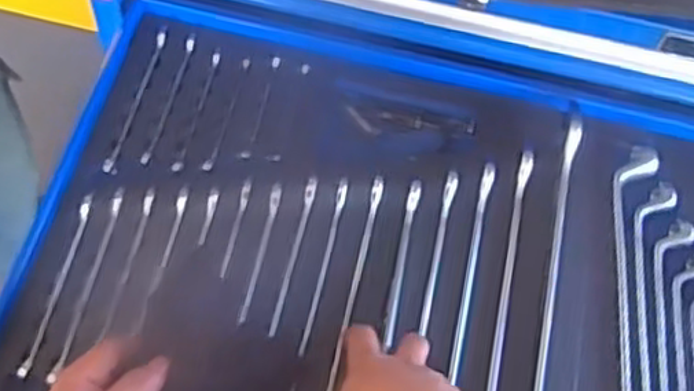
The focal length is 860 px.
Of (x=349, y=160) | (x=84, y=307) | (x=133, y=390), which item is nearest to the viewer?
(x=133, y=390)

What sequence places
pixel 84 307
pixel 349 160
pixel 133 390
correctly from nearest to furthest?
pixel 133 390 < pixel 84 307 < pixel 349 160

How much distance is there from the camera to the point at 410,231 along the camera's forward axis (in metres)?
0.707

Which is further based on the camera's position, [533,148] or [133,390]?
[533,148]

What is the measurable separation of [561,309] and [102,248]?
0.364 m

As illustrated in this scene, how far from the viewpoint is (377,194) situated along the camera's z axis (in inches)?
28.18

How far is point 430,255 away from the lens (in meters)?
0.703

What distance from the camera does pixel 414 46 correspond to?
78.8 cm

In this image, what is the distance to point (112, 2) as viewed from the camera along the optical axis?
75.7cm

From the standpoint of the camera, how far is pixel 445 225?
713 millimetres

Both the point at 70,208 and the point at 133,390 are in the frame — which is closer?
the point at 133,390

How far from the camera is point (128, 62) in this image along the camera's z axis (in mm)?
757

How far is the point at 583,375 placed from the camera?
67.7cm

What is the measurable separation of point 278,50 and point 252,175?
132mm

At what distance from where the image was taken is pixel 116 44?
0.763m

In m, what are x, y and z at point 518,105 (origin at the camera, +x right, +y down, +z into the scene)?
(0.150, -0.081, 0.770)

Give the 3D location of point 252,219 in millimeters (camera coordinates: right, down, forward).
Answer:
(-79, 19, 703)

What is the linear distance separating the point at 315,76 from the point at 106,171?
20.3cm

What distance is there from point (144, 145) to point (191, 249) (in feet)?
0.354

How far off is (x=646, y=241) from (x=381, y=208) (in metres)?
0.217

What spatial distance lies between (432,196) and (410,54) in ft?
0.487

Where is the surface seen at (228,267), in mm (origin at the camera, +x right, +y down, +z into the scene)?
(-95, 57, 689)
